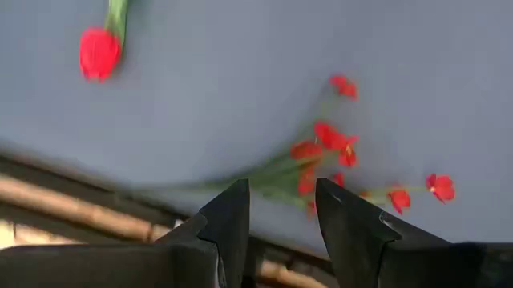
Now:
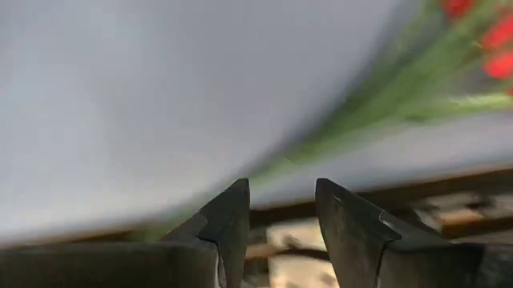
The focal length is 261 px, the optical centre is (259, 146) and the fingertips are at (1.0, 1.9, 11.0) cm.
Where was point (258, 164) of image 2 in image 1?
[191, 184]
